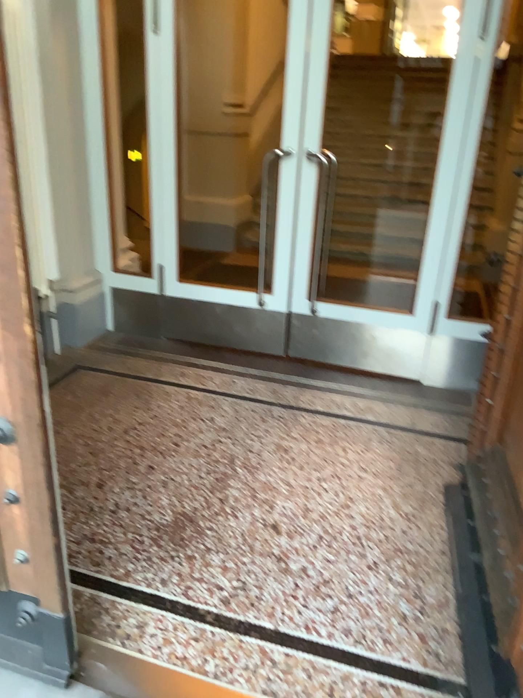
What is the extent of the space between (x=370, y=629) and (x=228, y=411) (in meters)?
1.43

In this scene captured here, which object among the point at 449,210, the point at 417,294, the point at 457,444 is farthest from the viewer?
the point at 417,294

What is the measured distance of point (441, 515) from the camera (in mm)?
2301

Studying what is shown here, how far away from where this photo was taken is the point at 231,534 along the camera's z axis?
7.17ft

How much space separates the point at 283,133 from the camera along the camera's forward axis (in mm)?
3236

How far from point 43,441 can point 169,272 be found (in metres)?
2.49

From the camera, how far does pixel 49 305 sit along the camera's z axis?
347cm

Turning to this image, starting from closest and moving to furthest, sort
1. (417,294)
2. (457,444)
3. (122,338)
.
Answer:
(457,444)
(417,294)
(122,338)

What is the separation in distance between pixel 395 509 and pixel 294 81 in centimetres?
224

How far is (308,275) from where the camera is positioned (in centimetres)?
348

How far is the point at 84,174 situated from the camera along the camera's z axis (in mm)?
3551

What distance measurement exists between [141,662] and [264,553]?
0.58 metres

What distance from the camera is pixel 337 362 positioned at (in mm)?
3590

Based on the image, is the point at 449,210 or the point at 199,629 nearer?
the point at 199,629

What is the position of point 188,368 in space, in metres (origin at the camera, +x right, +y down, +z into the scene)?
(-0.44, 0.16, 3.48)

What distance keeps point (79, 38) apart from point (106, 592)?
2.94m

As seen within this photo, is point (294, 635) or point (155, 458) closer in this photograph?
point (294, 635)

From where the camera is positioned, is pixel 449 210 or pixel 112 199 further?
pixel 112 199

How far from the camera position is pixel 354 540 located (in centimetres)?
217

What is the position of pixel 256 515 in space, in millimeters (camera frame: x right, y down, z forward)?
(-17, 690, 2295)

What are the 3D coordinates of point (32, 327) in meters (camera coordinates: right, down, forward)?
(-0.49, -0.03, 1.24)

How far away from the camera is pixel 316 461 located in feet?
8.73

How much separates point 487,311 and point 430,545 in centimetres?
150
